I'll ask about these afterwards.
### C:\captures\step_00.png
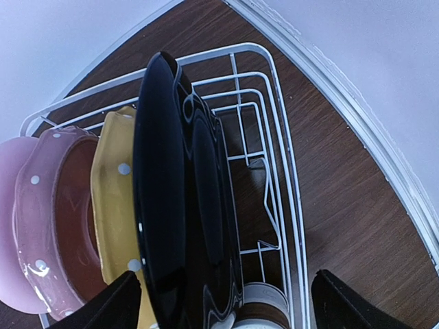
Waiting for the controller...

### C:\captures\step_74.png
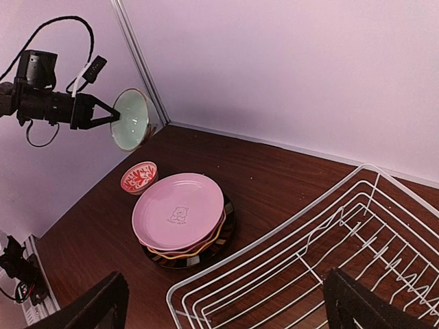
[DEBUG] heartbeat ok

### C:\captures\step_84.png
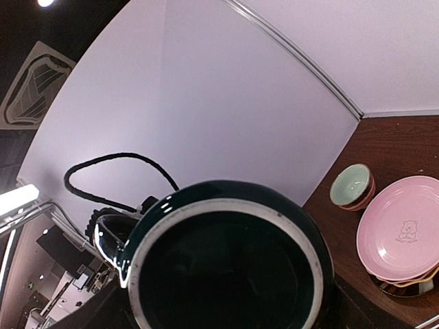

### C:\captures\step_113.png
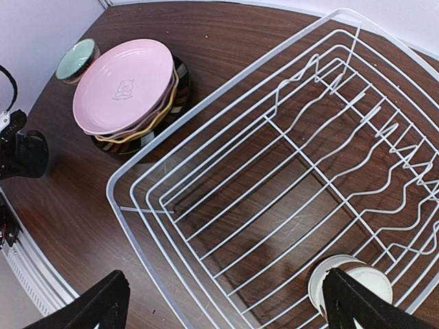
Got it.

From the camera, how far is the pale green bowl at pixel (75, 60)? 431 millimeters
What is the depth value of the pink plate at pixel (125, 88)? 369 millimeters
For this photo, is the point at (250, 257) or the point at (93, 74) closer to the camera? The point at (250, 257)
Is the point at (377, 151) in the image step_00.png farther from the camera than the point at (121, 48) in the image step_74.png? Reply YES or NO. NO
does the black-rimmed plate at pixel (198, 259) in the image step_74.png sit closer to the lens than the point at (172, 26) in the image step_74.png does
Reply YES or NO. YES
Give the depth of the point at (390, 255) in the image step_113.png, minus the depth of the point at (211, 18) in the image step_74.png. -298 millimeters
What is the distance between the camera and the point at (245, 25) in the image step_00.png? 314 millimeters
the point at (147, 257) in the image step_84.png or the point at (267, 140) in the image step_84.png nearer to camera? The point at (147, 257) in the image step_84.png
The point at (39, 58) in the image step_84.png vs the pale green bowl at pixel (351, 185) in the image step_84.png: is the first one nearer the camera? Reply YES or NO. NO
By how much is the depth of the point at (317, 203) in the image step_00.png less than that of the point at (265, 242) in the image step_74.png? 170 millimeters
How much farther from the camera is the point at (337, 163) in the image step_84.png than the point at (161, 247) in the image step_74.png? 329 millimeters
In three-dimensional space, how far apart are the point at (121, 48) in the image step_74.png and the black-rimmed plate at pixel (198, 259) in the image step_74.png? 771 millimeters
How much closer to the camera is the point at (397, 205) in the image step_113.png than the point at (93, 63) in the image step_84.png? 405 millimeters
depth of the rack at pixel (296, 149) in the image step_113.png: 318 millimeters
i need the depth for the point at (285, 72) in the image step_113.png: 367 millimeters
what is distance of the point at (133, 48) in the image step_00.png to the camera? 341 millimeters
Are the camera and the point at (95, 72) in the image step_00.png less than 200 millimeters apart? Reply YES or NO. NO
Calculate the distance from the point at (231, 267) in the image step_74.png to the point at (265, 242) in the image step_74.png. 82 millimeters
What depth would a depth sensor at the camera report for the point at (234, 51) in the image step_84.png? 723 millimeters
